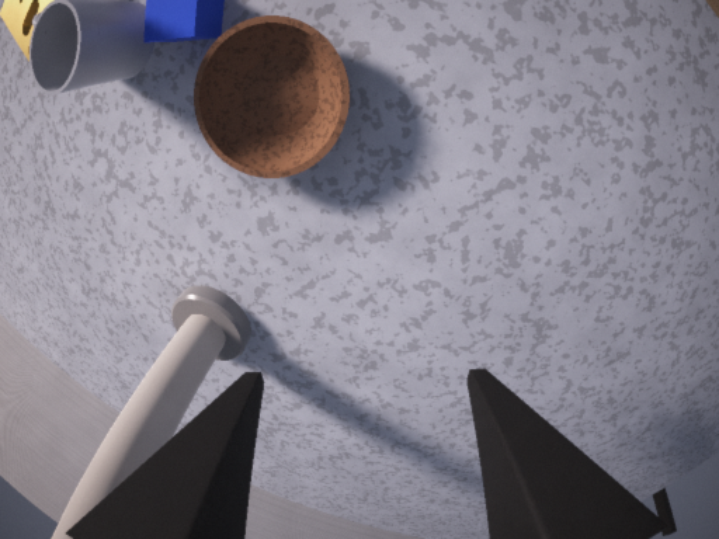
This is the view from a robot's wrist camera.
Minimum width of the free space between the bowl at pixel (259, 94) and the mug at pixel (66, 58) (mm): 69
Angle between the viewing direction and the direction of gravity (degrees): 33
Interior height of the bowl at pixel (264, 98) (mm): 26
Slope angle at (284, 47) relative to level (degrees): 38
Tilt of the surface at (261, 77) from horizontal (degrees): 0
